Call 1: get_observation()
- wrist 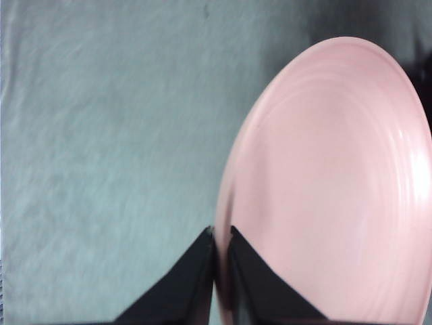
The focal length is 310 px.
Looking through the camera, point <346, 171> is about 17.5 cm away.
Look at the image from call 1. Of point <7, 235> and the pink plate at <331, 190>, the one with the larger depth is point <7, 235>.
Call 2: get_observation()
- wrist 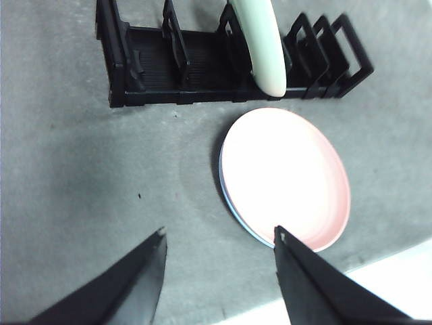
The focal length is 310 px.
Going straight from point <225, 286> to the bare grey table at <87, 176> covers 19.6 cm.
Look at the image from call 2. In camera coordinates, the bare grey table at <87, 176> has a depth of 33.7 cm.
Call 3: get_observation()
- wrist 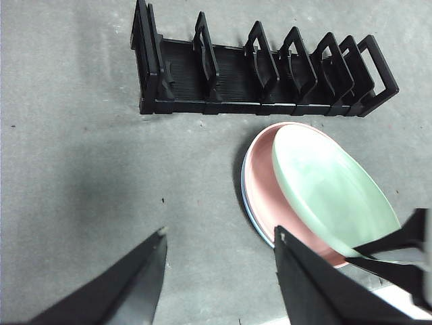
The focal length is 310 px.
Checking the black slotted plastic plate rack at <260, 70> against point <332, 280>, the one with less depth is point <332, 280>.
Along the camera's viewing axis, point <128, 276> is 8.6 cm out.
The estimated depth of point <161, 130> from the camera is 39.7 cm.
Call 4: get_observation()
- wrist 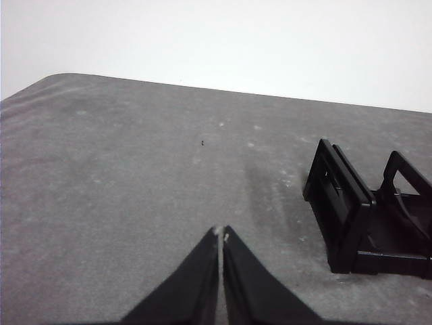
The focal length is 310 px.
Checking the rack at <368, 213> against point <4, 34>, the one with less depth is the rack at <368, 213>.
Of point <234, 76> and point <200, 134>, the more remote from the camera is point <234, 76>.
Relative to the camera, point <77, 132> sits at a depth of 45.8 cm.
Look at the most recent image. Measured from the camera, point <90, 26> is 65.7 cm away.
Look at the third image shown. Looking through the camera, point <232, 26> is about 52.6 cm away.
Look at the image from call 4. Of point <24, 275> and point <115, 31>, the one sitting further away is point <115, 31>.
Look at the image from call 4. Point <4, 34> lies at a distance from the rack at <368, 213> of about 79.7 cm.
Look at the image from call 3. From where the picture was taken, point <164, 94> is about 38.8 cm away.
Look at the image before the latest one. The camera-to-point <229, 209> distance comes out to 38.7 cm.
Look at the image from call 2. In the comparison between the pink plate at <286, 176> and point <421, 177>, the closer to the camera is the pink plate at <286, 176>.
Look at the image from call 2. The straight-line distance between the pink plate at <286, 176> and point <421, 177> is 29.0 cm.
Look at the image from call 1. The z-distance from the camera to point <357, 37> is 33.9 cm.
